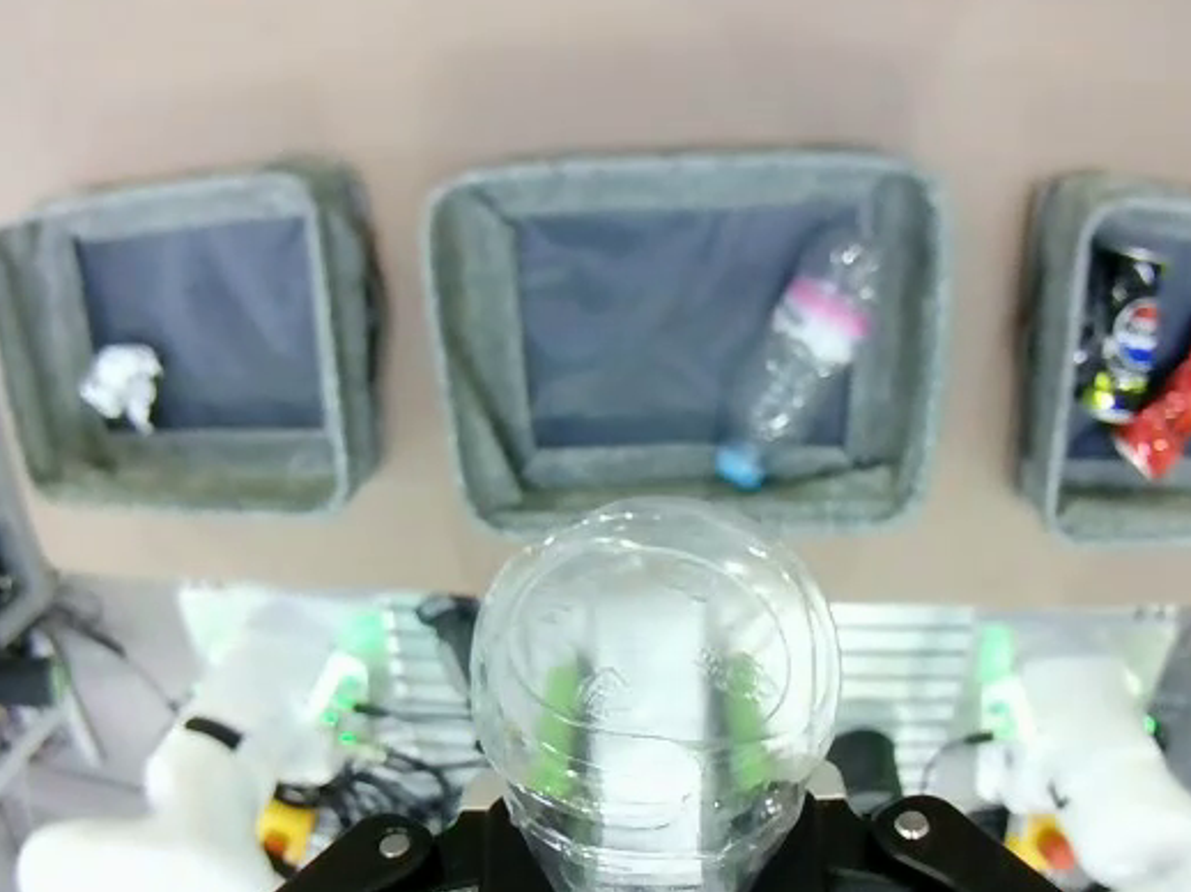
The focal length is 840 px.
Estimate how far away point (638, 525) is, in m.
0.116
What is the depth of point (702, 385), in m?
0.542
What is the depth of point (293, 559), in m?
0.637
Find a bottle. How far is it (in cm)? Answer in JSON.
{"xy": [826, 309], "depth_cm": 45.8}
